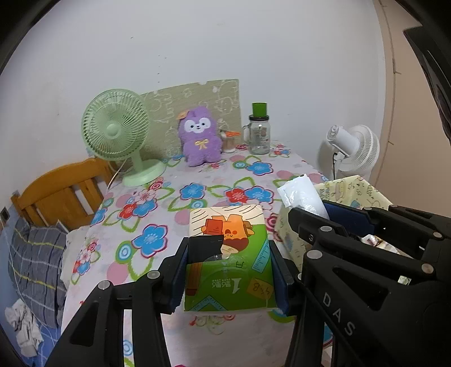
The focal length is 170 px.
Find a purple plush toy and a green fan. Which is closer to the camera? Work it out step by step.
Purple plush toy: at (201, 143), depth ≈ 55.1 cm
Green fan: at (116, 120), depth ≈ 35.4 cm
Compare the depths: 35.4 < 55.1
Closer to the camera: green fan
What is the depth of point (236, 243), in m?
0.102
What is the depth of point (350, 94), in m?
0.660
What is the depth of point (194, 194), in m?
0.448
